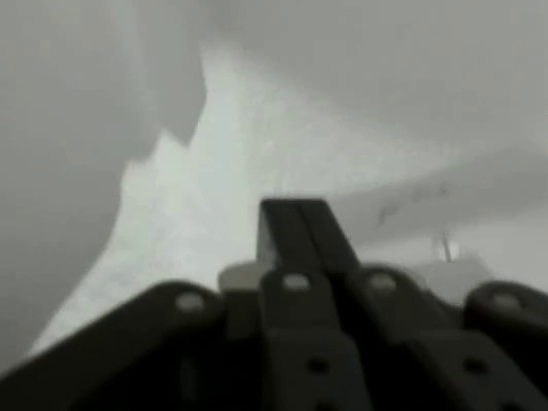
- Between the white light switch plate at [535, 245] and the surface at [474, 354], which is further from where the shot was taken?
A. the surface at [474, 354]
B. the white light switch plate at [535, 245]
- B.
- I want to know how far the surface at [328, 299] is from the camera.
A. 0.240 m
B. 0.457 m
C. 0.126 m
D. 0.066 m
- C.
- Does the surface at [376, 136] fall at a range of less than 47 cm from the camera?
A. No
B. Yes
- B.
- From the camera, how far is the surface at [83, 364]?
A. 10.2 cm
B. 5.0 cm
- A.
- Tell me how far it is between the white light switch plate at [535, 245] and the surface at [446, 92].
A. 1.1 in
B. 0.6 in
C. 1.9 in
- C.
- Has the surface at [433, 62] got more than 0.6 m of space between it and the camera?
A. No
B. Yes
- A.
